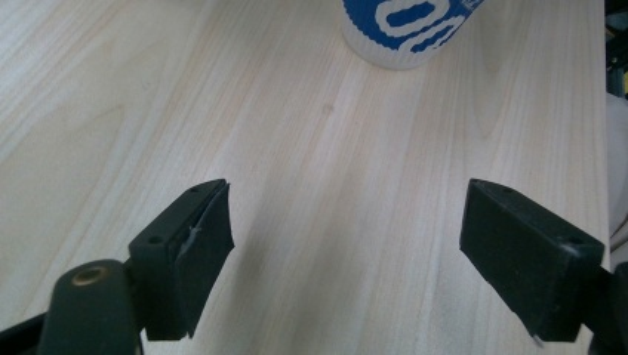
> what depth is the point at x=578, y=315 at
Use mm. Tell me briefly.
From the viewpoint of this photo, the point at x=578, y=315 is 66 mm away.
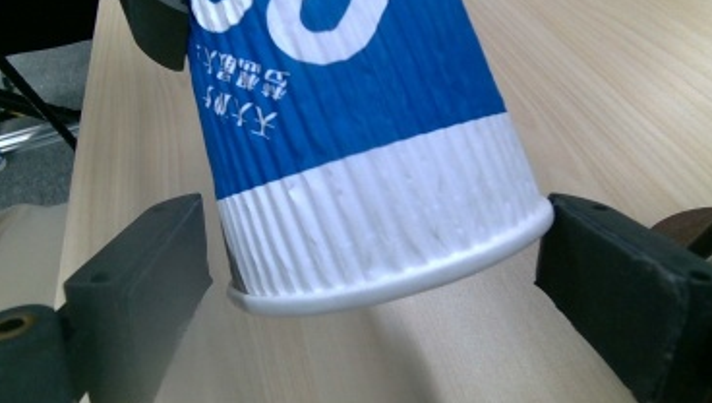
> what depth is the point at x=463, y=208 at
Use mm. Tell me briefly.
From the viewpoint of this photo, the point at x=463, y=208 is 65 mm away.
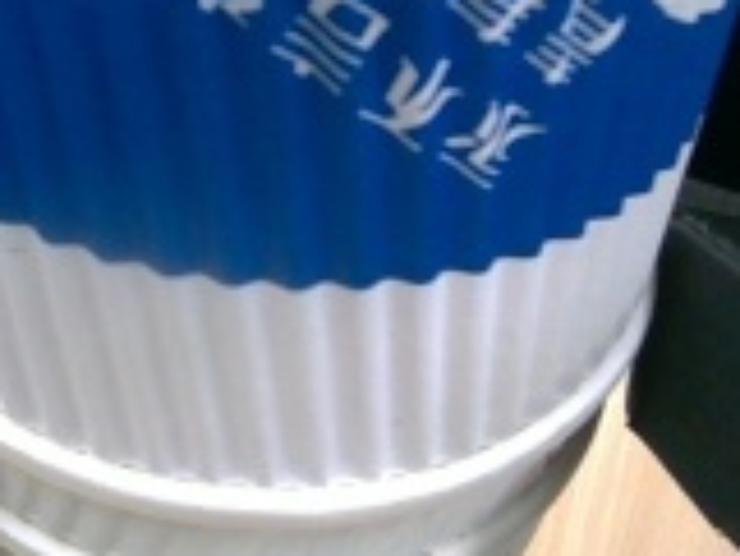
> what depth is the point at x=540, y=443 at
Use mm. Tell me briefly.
From the viewpoint of this photo, the point at x=540, y=443 is 80 mm away.
